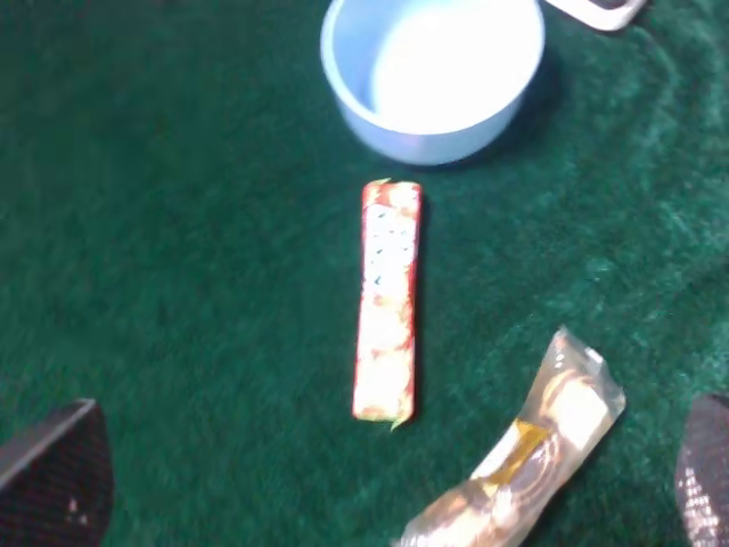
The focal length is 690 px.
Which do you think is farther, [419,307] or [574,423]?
[419,307]

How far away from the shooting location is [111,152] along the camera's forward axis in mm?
420

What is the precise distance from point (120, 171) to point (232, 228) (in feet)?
0.262

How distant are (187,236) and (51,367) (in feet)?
0.333

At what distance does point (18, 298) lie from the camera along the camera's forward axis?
1.298 ft

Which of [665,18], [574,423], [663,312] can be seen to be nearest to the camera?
[574,423]

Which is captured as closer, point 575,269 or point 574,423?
point 574,423

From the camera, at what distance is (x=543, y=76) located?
0.419m

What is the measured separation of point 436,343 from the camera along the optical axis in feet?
1.222

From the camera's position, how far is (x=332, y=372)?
0.371 meters

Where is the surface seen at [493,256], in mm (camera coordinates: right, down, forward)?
(72, -8, 386)

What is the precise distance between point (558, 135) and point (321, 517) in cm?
25.0

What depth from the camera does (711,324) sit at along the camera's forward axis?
368mm

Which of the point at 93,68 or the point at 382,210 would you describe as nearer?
the point at 382,210

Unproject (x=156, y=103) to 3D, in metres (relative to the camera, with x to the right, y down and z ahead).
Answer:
(-0.128, -0.103, 0.429)

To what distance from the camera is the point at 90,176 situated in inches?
16.39

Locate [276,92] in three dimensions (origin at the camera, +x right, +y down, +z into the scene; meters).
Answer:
(-0.054, -0.109, 0.426)

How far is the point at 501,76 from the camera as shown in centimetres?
40.1

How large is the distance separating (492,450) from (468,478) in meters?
0.018

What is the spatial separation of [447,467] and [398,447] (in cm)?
2.7

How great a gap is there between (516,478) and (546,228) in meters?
0.143

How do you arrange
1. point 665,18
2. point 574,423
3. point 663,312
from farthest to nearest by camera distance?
point 665,18 → point 663,312 → point 574,423

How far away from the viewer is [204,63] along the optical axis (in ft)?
1.431
